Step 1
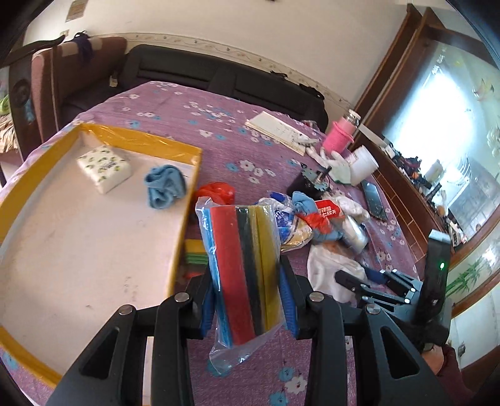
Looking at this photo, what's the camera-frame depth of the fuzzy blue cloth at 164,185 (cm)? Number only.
20.7
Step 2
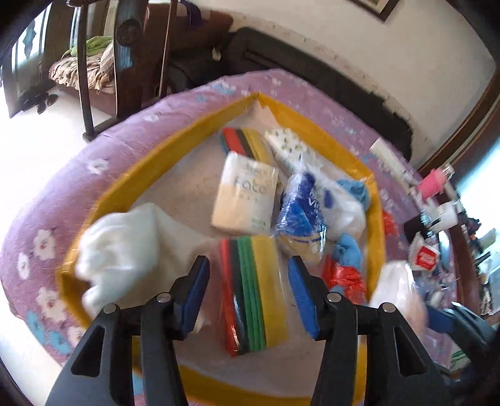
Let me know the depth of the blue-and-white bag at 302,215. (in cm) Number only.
15.5
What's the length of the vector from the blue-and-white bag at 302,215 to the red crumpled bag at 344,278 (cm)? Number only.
7.0
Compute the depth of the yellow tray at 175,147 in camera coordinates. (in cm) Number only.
14.7
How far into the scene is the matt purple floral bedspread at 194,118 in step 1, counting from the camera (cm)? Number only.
42.8
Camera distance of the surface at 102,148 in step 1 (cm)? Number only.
20.9
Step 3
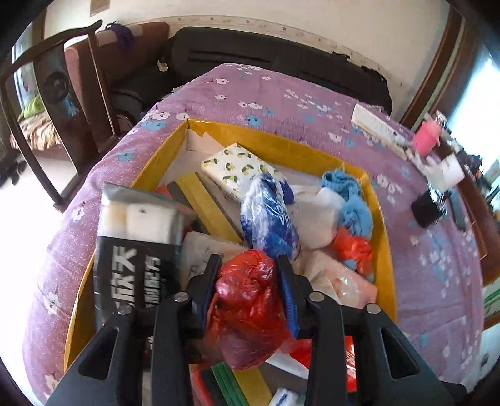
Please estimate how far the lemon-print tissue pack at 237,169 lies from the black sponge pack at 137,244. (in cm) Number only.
11.7
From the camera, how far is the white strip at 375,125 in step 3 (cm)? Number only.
44.3
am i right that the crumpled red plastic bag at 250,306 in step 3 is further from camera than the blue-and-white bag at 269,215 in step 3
no
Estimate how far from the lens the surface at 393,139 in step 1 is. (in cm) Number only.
121.6
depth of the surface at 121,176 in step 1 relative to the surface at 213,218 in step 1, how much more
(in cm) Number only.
11.8
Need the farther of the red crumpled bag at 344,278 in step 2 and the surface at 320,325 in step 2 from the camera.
red crumpled bag at 344,278 in step 2
